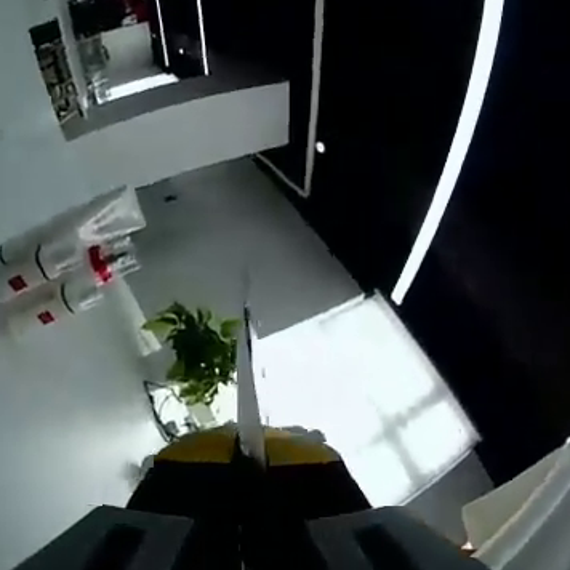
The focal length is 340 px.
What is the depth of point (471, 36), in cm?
130.5
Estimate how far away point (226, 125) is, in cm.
276.8
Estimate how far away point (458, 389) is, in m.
2.48
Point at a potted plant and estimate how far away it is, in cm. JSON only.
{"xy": [204, 341], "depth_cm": 112.0}
